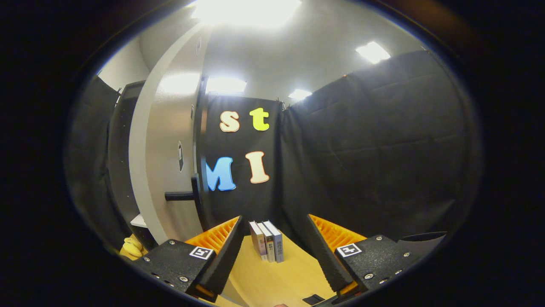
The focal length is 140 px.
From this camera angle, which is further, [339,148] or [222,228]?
[339,148]

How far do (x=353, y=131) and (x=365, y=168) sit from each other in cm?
25.6

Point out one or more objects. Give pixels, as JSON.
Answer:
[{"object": "pale grey door", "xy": [170, 140]}, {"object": "light wooden tabletop", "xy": [272, 277]}]

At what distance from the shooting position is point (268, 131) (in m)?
1.368

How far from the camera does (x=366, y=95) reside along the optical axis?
0.602 m

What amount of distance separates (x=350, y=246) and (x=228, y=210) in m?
1.172

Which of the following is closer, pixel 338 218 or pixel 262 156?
pixel 338 218

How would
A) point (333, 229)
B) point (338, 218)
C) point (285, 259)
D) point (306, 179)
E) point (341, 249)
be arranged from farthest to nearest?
point (306, 179), point (338, 218), point (285, 259), point (333, 229), point (341, 249)

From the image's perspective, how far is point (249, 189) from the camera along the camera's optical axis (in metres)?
1.158

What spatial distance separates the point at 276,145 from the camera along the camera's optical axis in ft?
4.438

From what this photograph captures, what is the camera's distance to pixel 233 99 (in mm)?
1283

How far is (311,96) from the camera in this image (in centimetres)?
104.2

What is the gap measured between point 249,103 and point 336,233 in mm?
1512

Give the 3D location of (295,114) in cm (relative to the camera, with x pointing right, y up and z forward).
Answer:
(18.8, 48.1, 125.8)

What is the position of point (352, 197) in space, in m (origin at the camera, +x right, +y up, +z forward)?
(0.446, -0.253, 0.695)

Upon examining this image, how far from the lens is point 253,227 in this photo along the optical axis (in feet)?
1.856

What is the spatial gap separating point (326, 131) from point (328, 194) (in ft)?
1.639

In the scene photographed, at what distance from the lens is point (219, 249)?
0.253 feet
